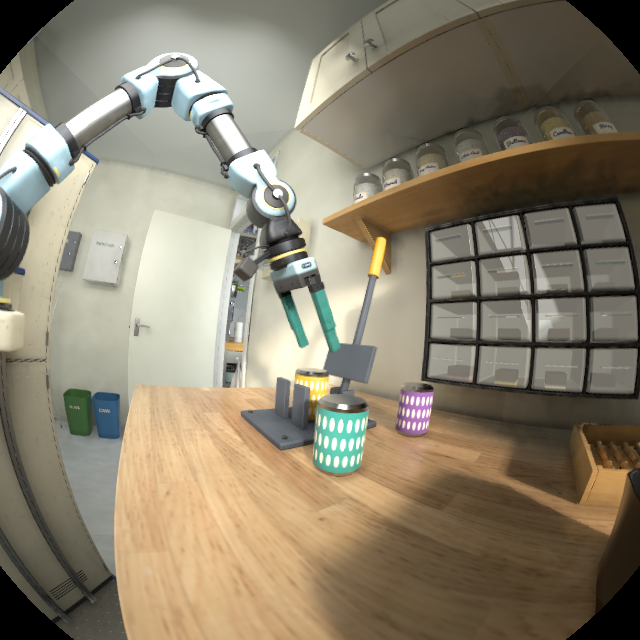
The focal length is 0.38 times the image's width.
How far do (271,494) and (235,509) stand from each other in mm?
42

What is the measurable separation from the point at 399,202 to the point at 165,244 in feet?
6.632

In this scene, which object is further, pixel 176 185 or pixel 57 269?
pixel 176 185

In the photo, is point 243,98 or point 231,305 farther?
point 231,305

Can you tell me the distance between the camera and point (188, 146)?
1.580 meters

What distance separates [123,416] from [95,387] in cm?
39.1

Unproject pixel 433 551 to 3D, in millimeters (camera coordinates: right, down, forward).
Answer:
(83, 170, 106)

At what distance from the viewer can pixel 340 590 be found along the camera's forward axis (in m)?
0.079

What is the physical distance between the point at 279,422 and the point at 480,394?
43.2cm

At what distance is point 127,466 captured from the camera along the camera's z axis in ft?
0.529

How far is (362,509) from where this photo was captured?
0.171 meters

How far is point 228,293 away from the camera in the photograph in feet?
7.342

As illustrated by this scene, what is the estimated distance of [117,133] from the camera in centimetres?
114.8

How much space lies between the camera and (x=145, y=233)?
1834 millimetres

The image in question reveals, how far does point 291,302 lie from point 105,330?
2250mm

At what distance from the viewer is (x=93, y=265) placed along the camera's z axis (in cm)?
142.2

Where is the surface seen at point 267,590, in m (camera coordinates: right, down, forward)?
(-0.031, 0.158, 0.075)

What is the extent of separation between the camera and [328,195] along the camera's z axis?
38.92 inches

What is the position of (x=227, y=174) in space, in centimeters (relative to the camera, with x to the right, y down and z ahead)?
(-14.9, -23.5, 32.4)

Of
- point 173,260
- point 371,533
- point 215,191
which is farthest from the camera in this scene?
point 215,191

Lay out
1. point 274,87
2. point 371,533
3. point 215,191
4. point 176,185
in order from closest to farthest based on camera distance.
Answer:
1. point 371,533
2. point 274,87
3. point 176,185
4. point 215,191

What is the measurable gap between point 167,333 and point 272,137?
1.873m

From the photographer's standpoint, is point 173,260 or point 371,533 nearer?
point 371,533
